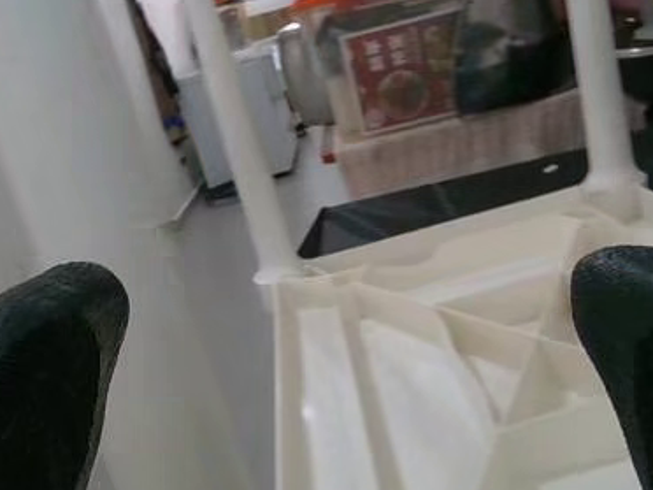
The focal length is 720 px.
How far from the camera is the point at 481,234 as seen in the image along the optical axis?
662 mm

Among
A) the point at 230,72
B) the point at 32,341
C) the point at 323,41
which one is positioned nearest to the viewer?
the point at 32,341

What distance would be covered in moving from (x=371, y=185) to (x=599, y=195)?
696mm

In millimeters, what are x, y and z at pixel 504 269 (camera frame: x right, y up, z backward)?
(149, -20, -600)

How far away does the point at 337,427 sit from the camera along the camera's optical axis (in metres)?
0.429

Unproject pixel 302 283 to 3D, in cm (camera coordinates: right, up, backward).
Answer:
(-2.1, -3.4, -65.7)

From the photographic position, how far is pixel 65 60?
13.5 cm

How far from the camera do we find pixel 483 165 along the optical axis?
4.296 ft

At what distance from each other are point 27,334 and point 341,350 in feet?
1.498

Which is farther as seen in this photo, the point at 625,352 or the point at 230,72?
the point at 230,72

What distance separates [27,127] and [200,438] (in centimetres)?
7.4

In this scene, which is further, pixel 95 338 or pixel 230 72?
pixel 230 72

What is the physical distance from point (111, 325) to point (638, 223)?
0.612 metres

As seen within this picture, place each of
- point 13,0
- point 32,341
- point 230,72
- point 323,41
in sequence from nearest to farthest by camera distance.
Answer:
1. point 32,341
2. point 13,0
3. point 230,72
4. point 323,41

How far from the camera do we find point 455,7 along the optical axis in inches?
49.14

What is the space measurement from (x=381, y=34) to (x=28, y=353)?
126.7 centimetres

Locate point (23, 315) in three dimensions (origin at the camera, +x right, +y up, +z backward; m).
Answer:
(-0.033, -0.008, -0.077)

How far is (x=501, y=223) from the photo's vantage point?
673 millimetres

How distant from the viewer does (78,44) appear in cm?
13.8

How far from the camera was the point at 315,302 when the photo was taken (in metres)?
0.639

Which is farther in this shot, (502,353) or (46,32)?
(502,353)

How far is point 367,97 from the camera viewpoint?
1.312 m
